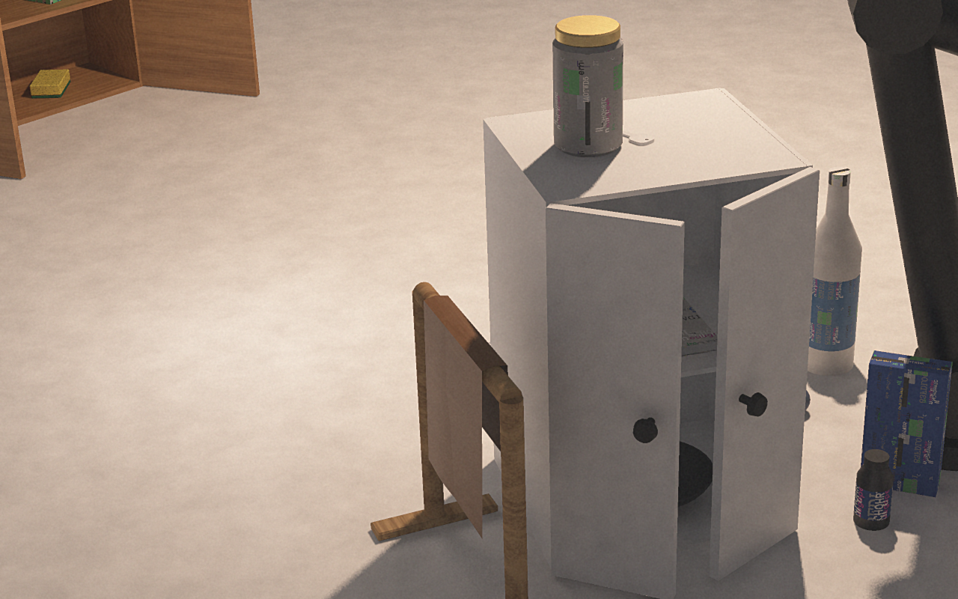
What distance is the key near [639, 138] from the camera at?
A) 432 centimetres
B) 202 centimetres
C) 927 centimetres
B)
What distance is the bottle near [834, 283] from the camera at?
A) 115 centimetres
B) 508 centimetres
C) 242 centimetres
D) 1066 centimetres
C)
What distance is the box near [908, 418] from the camera at?
A) 715 centimetres
B) 217 centimetres
C) 394 centimetres
D) 119 centimetres
B)
